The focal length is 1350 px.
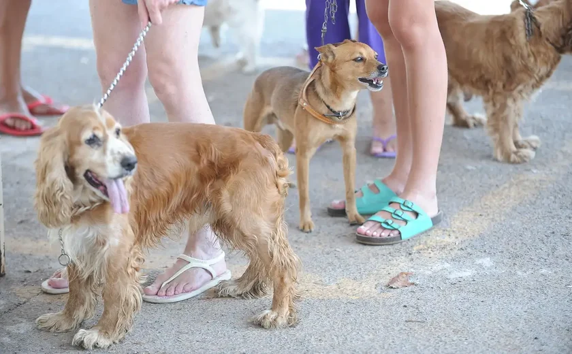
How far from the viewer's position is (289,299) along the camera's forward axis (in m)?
5.23

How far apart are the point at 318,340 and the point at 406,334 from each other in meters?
0.33

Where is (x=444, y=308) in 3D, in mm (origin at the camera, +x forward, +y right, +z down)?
(5367, 630, 524)

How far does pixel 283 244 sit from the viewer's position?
5207 mm

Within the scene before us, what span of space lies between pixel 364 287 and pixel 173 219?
42.4 inches

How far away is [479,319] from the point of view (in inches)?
203

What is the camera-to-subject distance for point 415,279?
5.92m

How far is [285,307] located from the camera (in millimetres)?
5195

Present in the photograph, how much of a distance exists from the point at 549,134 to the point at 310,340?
5319mm

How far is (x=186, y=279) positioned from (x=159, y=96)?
79cm

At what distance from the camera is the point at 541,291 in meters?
5.54

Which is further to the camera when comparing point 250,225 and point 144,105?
point 144,105

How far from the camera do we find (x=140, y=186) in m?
4.82

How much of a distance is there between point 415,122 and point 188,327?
200 cm

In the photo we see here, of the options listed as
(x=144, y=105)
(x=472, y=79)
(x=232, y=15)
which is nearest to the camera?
(x=144, y=105)

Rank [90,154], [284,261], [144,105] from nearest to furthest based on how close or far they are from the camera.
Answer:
[90,154]
[284,261]
[144,105]

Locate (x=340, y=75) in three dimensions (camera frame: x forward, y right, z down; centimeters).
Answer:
(722, 29, -54)

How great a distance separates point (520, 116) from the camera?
9.32m

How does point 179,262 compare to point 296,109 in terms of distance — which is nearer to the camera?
point 179,262

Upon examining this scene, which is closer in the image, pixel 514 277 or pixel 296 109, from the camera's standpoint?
pixel 514 277

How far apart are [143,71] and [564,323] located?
2220 millimetres

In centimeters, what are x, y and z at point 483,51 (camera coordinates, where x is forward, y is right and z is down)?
(912, 134, -85)

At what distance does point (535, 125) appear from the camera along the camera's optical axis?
1027 cm
